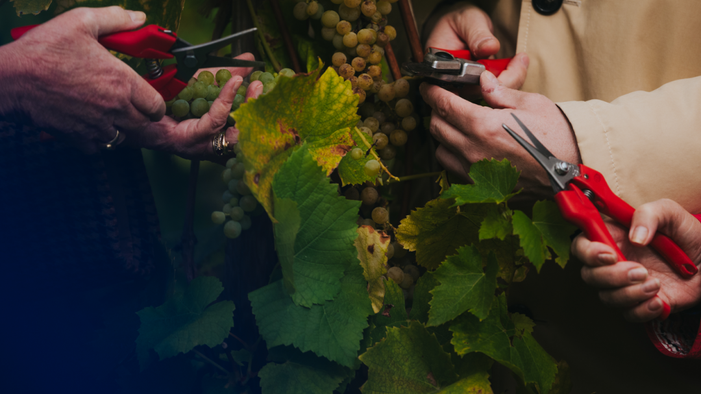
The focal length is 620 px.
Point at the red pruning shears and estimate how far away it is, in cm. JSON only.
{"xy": [164, 50], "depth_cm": 44.4}
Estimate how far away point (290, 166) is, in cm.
41.6
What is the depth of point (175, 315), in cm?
44.5
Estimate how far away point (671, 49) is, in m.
0.561
